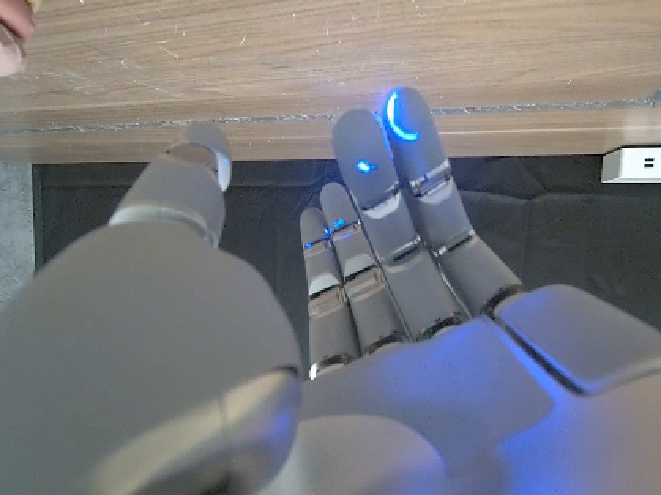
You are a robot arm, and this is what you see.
The camera sees the spot at (46, 199) at a depth of 39.1 inches.
Of the spot at (93, 163) and the spot at (586, 281), the one farther from the camera is the spot at (93, 163).
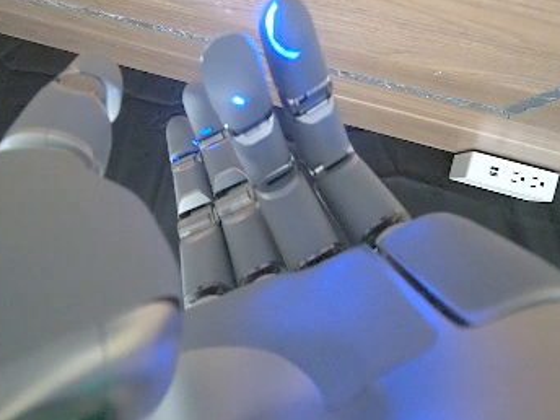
The camera sees the spot at (411, 31) at a depth of 11.6 inches.
Of the spot at (152, 98) and the spot at (539, 78), the one farther from the camera is the spot at (152, 98).
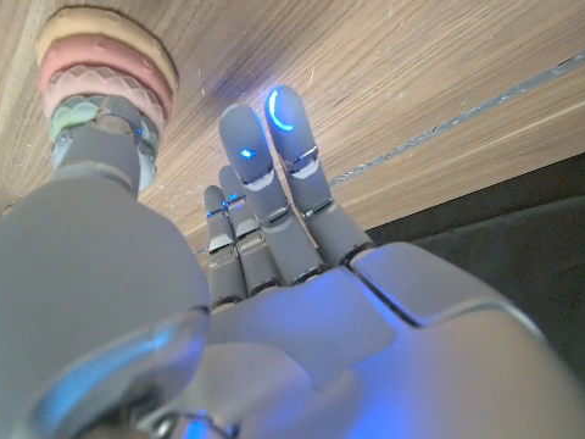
The camera sees the spot at (182, 64) at a depth of 8.1 inches.
Of the spot at (165, 212) and the spot at (373, 77), the one farther from the camera is the spot at (165, 212).
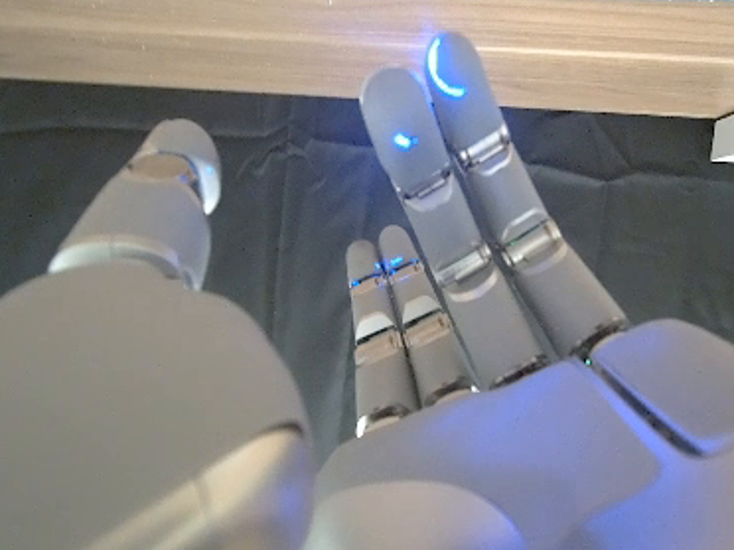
The camera sees the spot at (369, 162) at a depth of 21.7 inches.
Of the spot at (294, 336) and the spot at (636, 68), the one farther from the camera is the spot at (294, 336).
